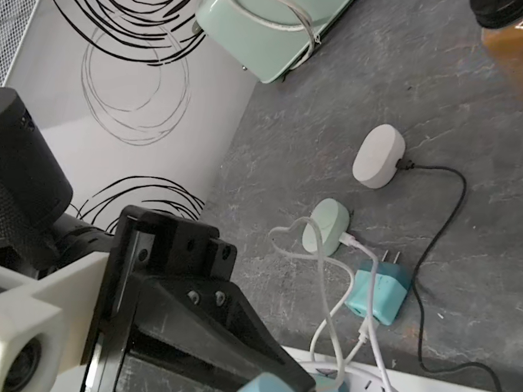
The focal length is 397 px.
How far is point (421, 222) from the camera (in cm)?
38.3
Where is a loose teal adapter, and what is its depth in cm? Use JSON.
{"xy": [389, 298], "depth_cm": 33.8}
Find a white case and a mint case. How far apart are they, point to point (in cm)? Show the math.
White case: at (379, 165), depth: about 42.7 cm
Mint case: at (328, 222), depth: about 42.6 cm
Offset across the image: about 8.0 cm
Depth offset = 42.7 - 42.6 = 0.1 cm
Distance = sqrt(offset across the image^2 + depth offset^2) = sqrt(8.0^2 + 0.1^2) = 8.0 cm
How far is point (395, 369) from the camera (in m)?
0.311
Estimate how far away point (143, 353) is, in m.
0.174
